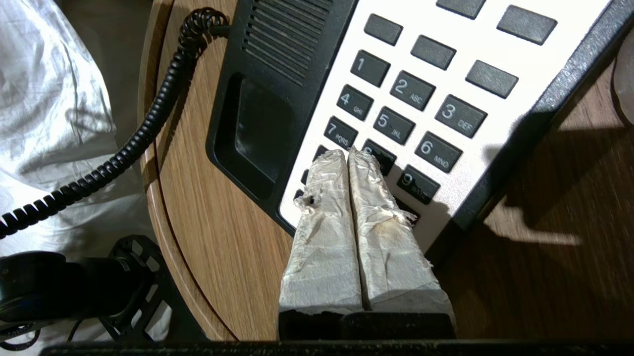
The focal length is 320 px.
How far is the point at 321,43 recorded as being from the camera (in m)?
0.139

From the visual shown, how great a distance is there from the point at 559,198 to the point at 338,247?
0.370ft

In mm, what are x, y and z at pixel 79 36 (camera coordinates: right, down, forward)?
(-263, -158, 352)

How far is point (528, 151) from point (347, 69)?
0.075 metres

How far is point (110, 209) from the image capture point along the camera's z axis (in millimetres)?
535

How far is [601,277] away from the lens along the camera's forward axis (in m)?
0.127

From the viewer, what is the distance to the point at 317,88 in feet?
0.475

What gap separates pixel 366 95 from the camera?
0.432 feet

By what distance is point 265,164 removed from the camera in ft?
0.624

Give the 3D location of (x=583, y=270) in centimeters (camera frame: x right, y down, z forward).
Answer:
(11.2, 3.8, 12.9)

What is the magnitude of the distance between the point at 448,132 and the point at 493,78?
0.074 ft

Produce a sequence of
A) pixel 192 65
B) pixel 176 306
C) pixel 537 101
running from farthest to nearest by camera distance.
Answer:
pixel 176 306, pixel 192 65, pixel 537 101

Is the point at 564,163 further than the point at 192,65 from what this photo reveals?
No

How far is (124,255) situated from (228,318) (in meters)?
0.355

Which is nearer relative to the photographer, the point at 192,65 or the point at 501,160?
the point at 501,160

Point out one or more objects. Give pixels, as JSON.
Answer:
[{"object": "keys", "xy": [381, 153]}]

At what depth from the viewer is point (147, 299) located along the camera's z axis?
1.606 feet

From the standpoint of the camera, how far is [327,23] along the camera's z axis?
0.445 ft
